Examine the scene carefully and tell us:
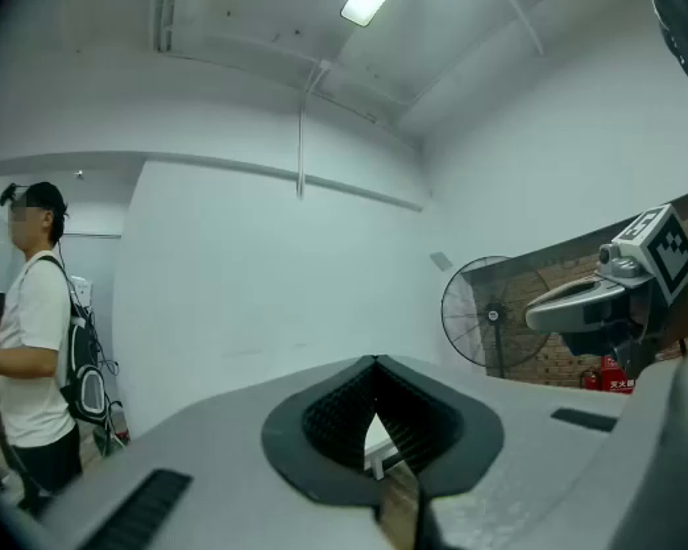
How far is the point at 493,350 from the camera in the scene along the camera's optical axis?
4.161 feet

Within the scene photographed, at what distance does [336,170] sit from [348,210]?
0.329 meters

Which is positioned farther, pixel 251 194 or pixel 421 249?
pixel 421 249

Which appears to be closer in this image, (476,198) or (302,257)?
(302,257)

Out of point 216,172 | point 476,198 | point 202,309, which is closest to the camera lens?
point 202,309

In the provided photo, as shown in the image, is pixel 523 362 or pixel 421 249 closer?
pixel 523 362

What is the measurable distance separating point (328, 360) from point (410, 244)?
1175 mm

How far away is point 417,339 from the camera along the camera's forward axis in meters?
1.498

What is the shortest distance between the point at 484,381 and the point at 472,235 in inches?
74.44

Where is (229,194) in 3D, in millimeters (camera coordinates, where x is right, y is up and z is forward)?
(-702, 471, 1085)

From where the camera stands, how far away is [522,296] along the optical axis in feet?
3.484

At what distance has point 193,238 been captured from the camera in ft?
3.132

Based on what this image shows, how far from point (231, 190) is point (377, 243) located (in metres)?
1.085

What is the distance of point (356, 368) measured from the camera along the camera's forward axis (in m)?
0.099

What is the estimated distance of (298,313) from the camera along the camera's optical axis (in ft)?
3.751

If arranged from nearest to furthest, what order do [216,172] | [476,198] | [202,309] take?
[202,309] < [216,172] < [476,198]

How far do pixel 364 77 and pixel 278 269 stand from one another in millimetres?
1957

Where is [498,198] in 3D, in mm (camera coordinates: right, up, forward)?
(1315, 646, 1319)

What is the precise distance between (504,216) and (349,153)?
1.430 meters

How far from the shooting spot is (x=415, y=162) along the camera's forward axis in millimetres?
1972

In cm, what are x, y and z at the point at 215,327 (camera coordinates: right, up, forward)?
(-65.4, -27.2, 93.3)

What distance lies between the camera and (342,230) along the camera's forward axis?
4.588ft

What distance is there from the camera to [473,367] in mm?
1532
